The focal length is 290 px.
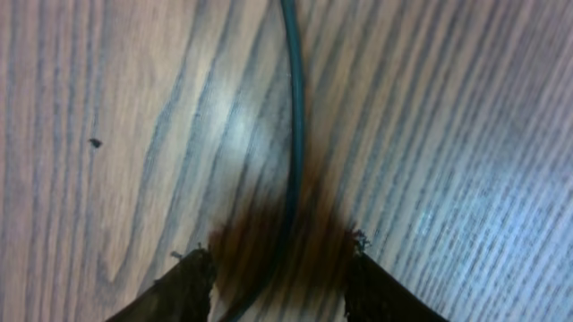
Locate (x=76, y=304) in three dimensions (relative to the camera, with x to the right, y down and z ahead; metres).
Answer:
(-0.084, 0.059, 0.116)

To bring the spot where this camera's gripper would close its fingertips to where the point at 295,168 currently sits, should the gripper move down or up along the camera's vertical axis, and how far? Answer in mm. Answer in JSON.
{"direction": "up", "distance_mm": 32}

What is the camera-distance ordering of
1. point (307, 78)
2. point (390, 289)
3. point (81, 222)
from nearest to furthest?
point (390, 289) → point (307, 78) → point (81, 222)

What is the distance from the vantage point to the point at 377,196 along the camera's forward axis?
9.2 centimetres

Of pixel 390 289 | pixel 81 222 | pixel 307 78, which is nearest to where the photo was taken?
pixel 390 289

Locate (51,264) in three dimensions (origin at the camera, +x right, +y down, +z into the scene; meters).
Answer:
(-0.092, 0.042, 0.114)

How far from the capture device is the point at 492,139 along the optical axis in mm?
85

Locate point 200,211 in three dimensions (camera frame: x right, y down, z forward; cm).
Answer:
(-2.9, 1.8, 10.1)

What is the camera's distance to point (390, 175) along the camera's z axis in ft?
0.296

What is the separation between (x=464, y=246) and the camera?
0.302ft

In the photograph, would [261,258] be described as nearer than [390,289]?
No

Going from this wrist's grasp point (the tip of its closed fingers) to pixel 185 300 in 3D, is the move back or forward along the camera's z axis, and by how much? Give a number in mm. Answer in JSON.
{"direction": "back", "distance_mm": 29}

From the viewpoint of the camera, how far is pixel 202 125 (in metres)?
0.095

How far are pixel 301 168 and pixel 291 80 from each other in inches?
1.09

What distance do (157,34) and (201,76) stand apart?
0.019m

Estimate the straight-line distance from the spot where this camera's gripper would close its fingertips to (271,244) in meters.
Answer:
0.009

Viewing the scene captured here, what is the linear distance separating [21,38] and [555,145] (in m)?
0.170

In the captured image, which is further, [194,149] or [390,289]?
[194,149]

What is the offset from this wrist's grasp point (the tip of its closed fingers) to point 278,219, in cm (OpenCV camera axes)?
(-0.2, -1.5, 0.3)

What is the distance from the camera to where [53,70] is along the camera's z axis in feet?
0.320

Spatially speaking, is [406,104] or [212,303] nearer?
[406,104]

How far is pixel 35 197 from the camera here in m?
0.108

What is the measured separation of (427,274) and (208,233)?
0.075 metres

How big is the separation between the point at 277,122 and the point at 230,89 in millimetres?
18

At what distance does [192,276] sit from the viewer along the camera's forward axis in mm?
72

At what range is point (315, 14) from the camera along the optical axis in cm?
8.4
